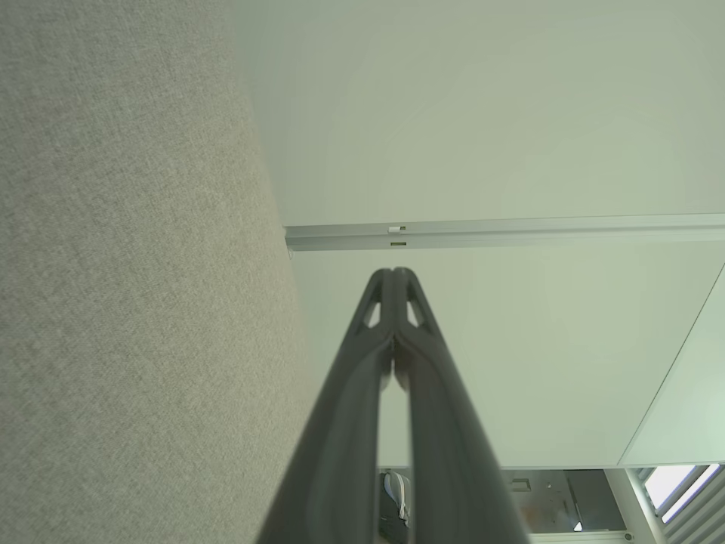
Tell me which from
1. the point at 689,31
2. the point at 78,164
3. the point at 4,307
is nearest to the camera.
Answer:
the point at 4,307

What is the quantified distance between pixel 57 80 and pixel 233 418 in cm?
22.6

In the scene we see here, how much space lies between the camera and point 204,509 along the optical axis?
23.7 centimetres

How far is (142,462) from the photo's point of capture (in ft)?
0.612

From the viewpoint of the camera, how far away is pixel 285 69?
1.970 ft

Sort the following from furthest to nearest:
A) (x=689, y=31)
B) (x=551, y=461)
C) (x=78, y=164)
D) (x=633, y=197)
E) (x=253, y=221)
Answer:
(x=551, y=461), (x=633, y=197), (x=689, y=31), (x=253, y=221), (x=78, y=164)

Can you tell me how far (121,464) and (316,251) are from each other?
0.654m

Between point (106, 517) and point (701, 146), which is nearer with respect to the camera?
point (106, 517)

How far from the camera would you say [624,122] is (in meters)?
0.550

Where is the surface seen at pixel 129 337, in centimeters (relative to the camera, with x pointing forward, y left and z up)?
(17.9, 11.0, -3.1)

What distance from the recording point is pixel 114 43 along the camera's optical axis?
0.170 m

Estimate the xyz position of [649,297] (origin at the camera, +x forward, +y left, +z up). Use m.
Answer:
(0.744, -0.608, -0.054)

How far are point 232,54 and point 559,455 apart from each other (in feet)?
4.229

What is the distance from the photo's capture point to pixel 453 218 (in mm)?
715

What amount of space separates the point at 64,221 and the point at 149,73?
97 mm

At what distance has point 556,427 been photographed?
3.335ft

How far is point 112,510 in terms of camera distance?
169 mm

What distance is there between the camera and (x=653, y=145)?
0.563 m

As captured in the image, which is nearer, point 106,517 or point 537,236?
point 106,517

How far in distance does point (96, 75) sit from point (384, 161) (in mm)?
545

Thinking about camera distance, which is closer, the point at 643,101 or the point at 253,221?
the point at 253,221

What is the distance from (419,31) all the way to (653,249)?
593mm

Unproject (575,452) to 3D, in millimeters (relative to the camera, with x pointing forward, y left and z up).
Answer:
(1076, -637, -541)
